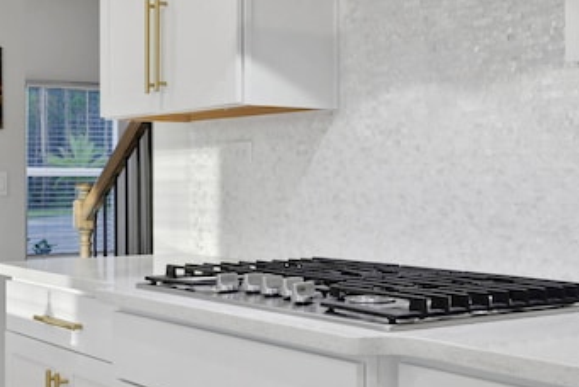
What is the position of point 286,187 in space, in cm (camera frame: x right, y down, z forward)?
(-1, -2, 307)

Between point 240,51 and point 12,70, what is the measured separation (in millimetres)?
2785

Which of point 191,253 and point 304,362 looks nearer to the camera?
point 304,362

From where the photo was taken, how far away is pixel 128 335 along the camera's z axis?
2373 millimetres

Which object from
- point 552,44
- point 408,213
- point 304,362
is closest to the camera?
point 304,362

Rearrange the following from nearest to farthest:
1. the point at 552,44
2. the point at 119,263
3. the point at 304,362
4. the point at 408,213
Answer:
the point at 304,362
the point at 552,44
the point at 408,213
the point at 119,263

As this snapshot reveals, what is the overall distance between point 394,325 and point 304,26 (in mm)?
1306

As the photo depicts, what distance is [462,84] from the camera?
245 centimetres

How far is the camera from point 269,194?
3147mm

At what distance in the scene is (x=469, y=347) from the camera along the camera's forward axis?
59.4 inches

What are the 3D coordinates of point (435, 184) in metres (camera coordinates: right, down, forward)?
(0.36, -0.02, 2.52)

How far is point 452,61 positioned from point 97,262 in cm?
133

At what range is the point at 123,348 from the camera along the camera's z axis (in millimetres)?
2401

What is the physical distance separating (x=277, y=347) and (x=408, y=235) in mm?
840

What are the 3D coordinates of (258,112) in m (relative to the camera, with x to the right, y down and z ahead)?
(-0.09, -0.25, 3.11)

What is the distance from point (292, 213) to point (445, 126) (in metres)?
0.70

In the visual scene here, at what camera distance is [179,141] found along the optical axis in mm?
3612

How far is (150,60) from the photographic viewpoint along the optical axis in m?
3.03

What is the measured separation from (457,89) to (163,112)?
36.9 inches

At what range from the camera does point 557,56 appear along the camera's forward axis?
2.19 metres

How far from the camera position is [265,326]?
1837 millimetres

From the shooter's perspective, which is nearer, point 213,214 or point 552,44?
point 552,44

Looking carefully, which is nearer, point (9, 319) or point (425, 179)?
point (425, 179)
